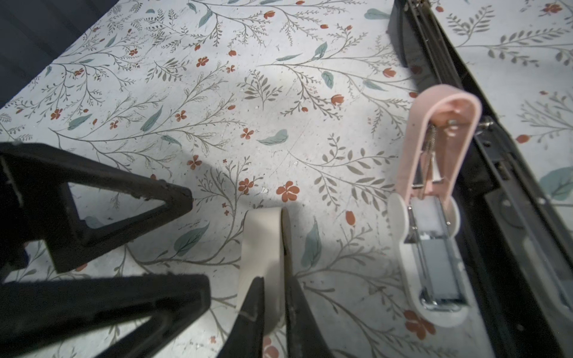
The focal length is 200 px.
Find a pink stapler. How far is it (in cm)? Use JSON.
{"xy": [446, 109], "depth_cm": 8.8}
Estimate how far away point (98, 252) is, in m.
0.12
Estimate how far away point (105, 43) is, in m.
0.32
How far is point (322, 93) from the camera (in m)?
0.19
